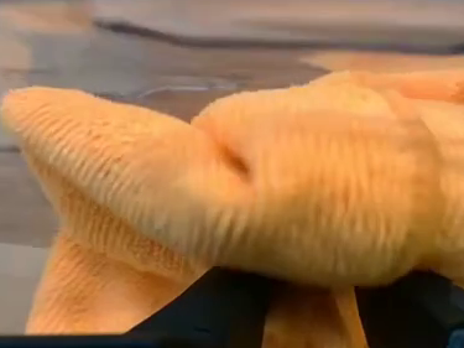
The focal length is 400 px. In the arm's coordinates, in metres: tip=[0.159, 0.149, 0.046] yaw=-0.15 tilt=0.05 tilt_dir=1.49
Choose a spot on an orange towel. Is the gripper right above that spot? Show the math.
Orange towel: pixel (306, 182)
Going straight down, the gripper lands at: (302, 187)
Gap right in the image ≈ -0.004 m
Gap up in the image ≈ 0.029 m
Image right, in the arm's axes = (cos(yaw), sin(yaw)) = (cos(-0.15), sin(-0.15)) = (0.989, -0.149)
Image up, in the arm's axes = (-sin(yaw), cos(yaw)) = (0.149, 0.989)
Move = gap right · image right + gap up · image up = -0.004 · (0.989, -0.149) + 0.029 · (0.149, 0.989) = (0.000, 0.029) m
New position = tip + move = (0.159, 0.149) + (0.000, 0.029) = (0.159, 0.178) m
Distance to move = √(0.000² + 0.029²) = 0.029 m
Lined up (within 0.02 m)? 0.029 ≥ 0.02, so no
